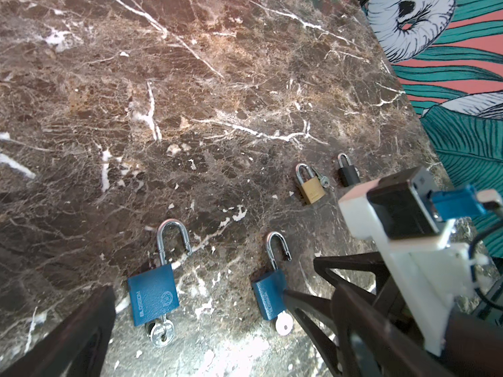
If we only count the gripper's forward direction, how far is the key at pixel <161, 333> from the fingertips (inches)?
1.9 inches

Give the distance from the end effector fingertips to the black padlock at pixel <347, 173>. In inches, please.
12.7 inches

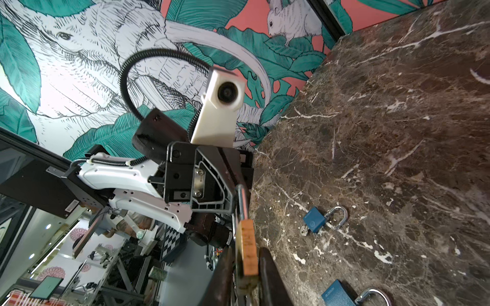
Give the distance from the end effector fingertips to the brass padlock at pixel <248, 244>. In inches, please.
0.6 inches

